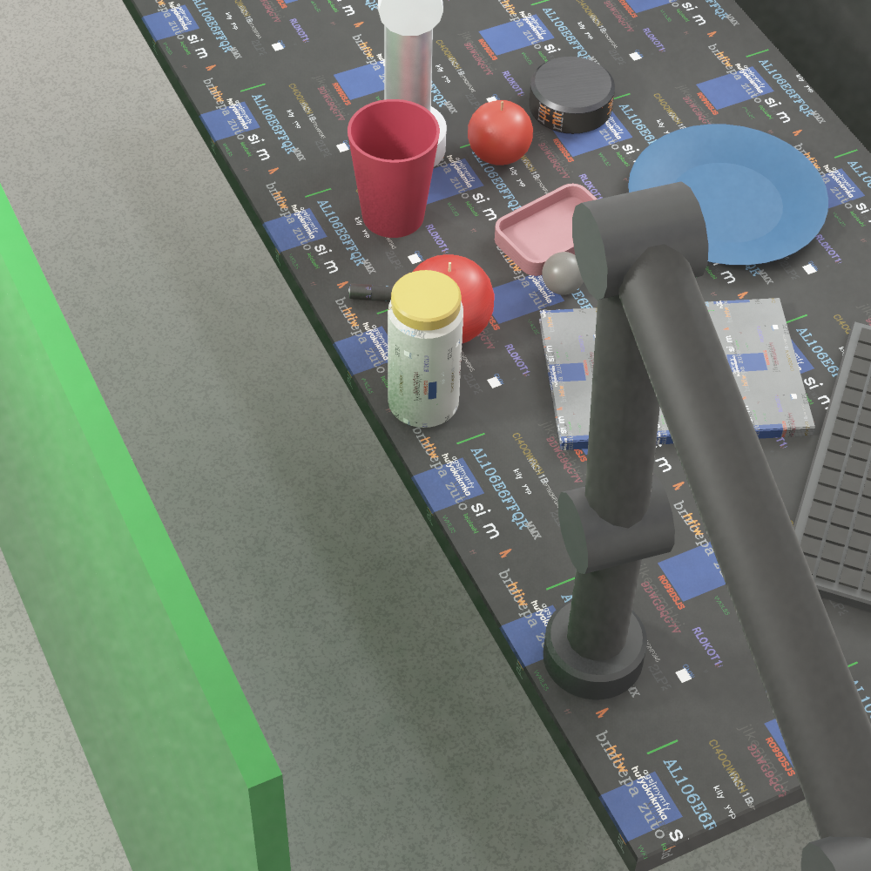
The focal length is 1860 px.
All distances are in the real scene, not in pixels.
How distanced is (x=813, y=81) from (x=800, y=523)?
831 mm

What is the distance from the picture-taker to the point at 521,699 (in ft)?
7.67

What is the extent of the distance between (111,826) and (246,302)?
2.788ft

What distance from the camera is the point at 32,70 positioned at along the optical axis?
3047 millimetres

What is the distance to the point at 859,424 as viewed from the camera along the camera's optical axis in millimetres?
1629

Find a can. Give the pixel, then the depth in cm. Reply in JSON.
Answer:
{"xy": [571, 95], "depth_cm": 185.6}

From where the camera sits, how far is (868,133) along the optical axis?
2.14m

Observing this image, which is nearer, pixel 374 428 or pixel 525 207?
pixel 374 428

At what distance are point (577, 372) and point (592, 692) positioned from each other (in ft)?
1.08

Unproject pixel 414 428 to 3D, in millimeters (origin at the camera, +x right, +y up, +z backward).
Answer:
(-19, 6, -1634)

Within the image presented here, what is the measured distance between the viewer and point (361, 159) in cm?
169.7

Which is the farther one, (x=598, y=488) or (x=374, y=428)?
(x=374, y=428)

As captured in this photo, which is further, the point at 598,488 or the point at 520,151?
the point at 520,151

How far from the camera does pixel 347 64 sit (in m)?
1.93

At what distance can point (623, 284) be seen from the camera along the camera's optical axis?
3.722ft

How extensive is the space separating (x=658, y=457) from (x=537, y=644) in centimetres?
22.1

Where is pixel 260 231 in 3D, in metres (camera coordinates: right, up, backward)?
(-0.169, 0.198, -1.801)

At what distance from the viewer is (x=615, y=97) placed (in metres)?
1.91

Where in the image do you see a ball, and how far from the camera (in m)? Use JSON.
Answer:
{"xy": [562, 273], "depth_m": 1.706}
